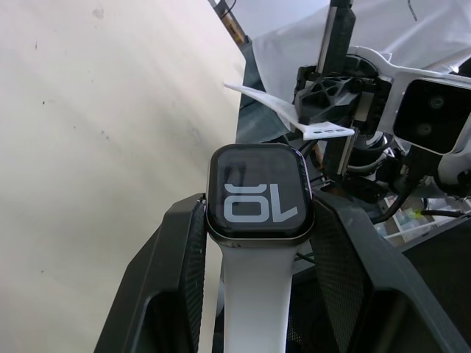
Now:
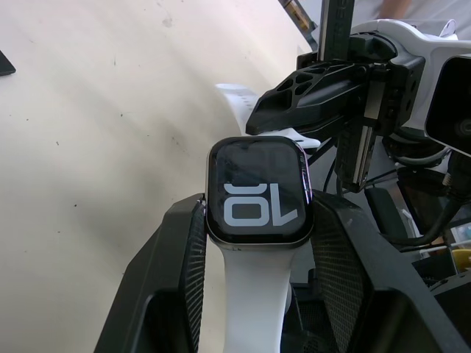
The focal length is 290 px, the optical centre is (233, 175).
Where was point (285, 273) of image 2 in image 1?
moved
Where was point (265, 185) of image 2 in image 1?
moved
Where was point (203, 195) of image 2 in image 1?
on the gripper
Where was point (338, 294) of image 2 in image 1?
on the gripper
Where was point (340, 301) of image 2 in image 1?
on the gripper
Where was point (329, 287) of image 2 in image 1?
on the gripper
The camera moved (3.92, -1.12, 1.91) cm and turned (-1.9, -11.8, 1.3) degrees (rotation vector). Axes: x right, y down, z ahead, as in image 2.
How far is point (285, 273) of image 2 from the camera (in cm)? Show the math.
In image 1: it moved, so can't triangulate
Depth: about 9.4 cm
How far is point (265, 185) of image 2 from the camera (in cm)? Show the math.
In image 1: it moved, so can't triangulate
Depth: about 9.3 cm
